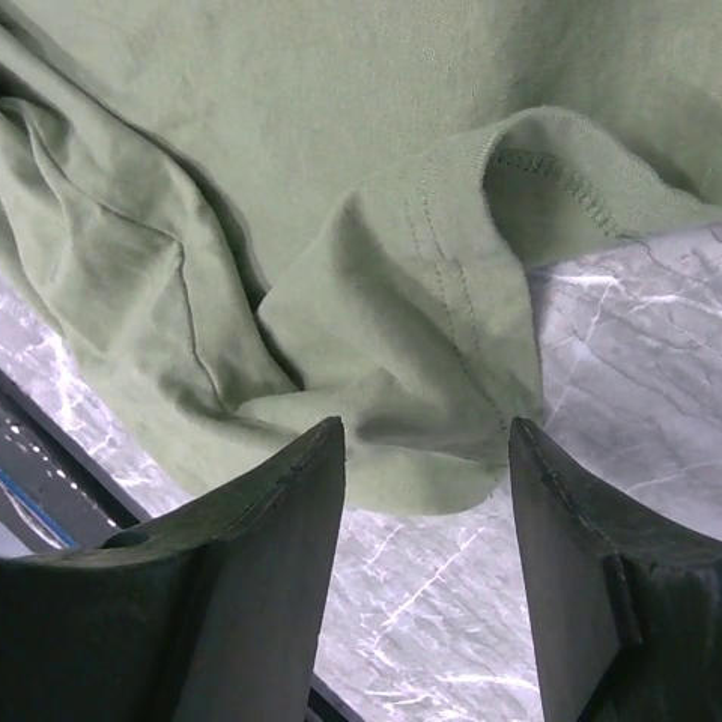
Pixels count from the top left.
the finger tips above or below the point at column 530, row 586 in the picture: Above.
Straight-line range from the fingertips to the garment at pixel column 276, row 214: 0.086 m.
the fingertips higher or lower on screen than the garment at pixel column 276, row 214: Lower.
